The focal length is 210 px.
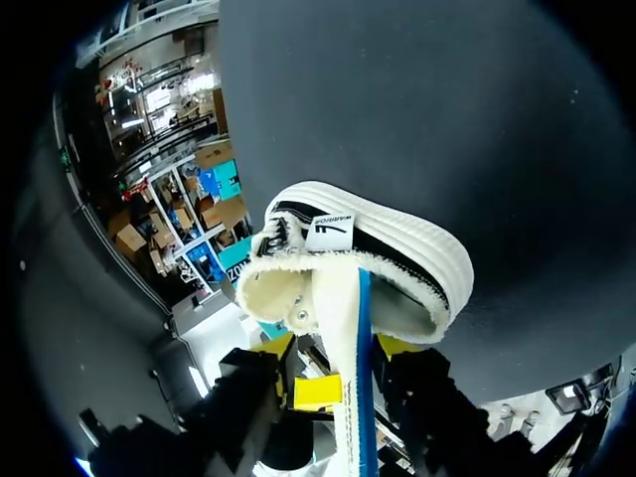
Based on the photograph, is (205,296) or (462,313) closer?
(462,313)

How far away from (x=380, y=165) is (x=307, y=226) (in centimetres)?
8.2

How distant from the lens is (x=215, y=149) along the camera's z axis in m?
1.314

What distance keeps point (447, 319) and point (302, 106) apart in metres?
0.218

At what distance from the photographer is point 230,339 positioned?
314.6 centimetres

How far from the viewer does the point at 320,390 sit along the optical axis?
4.66 inches

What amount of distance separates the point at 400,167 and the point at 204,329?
410.4cm

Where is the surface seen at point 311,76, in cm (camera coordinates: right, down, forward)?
(-1.8, -15.8, 13.6)

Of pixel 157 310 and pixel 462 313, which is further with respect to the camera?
pixel 157 310

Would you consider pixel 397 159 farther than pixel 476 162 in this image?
Yes

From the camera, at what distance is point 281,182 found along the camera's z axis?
0.298 m

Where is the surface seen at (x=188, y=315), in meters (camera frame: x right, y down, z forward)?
(-2.659, 1.154, 3.094)

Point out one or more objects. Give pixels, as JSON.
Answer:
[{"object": "shoe", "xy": [398, 247]}]

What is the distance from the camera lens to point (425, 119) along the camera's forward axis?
9.5cm

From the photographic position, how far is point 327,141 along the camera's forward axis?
0.571 ft

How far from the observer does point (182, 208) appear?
2.034 meters

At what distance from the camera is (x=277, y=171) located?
0.290m

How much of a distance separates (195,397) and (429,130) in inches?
151.59
